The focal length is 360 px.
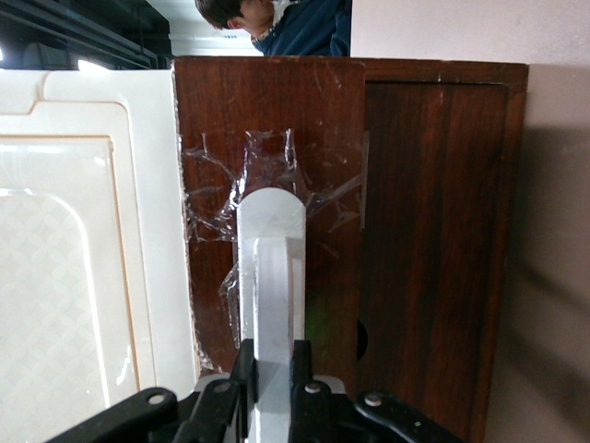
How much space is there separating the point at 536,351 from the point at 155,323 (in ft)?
0.790

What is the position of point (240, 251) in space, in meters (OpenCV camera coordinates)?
(-0.026, 0.011, 0.158)

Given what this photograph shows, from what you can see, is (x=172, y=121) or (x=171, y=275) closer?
(x=172, y=121)

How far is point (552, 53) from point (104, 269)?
29.4 cm

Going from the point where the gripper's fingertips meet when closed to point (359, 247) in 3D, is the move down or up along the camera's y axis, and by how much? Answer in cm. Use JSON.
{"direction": "up", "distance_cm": 4.3}

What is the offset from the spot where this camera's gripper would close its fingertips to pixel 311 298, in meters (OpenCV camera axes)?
(0.018, -0.018, 0.009)

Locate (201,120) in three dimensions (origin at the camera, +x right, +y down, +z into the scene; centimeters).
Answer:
(-4.1, -4.5, 15.1)

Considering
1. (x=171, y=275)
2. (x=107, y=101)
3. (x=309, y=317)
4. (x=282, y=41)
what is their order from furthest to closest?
(x=282, y=41)
(x=171, y=275)
(x=107, y=101)
(x=309, y=317)

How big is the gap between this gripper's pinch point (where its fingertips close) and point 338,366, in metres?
0.043

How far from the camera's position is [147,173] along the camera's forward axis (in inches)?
8.50

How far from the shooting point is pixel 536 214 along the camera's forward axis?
210 millimetres

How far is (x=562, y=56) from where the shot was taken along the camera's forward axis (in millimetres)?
190

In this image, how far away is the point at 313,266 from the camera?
0.169 metres

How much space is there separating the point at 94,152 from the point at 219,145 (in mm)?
106

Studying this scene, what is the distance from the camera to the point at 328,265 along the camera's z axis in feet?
0.554

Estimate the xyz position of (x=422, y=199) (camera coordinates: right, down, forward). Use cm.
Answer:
(7.7, -1.7, 22.0)

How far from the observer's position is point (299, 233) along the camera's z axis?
0.158 meters

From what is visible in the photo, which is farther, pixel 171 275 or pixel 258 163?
pixel 171 275

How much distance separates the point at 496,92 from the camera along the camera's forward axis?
21.2 centimetres

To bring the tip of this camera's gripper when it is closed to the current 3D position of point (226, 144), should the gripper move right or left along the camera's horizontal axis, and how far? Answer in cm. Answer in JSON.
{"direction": "left", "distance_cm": 1.9}

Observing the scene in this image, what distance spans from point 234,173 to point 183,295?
11.4 cm

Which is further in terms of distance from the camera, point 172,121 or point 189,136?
point 172,121

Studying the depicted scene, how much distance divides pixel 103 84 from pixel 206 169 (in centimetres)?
10.5

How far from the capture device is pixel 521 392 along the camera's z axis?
230mm

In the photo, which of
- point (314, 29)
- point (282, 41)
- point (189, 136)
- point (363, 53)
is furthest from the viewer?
point (282, 41)

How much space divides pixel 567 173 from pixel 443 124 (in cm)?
6.9

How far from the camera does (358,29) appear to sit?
1.937ft
